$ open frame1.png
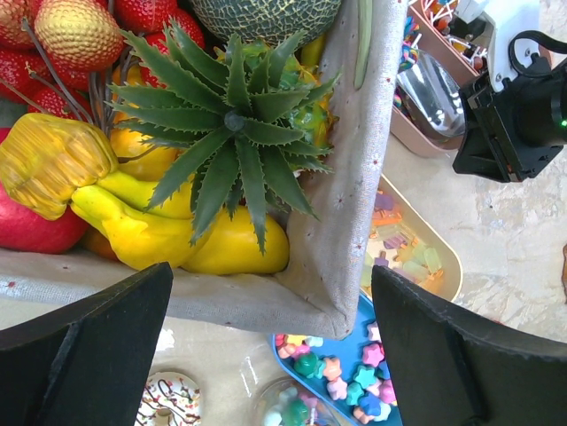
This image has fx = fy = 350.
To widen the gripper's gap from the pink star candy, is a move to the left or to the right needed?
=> Left
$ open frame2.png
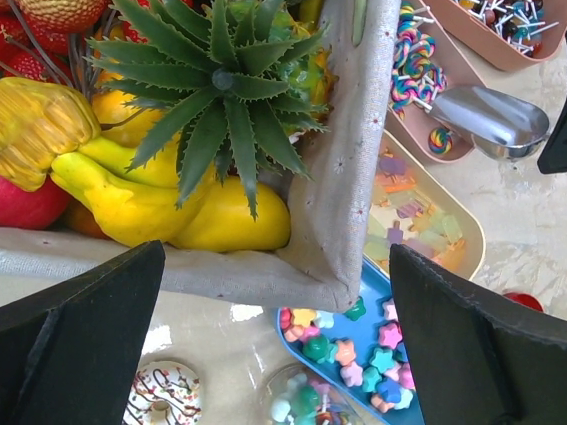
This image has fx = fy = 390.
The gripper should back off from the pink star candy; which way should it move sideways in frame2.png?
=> Left
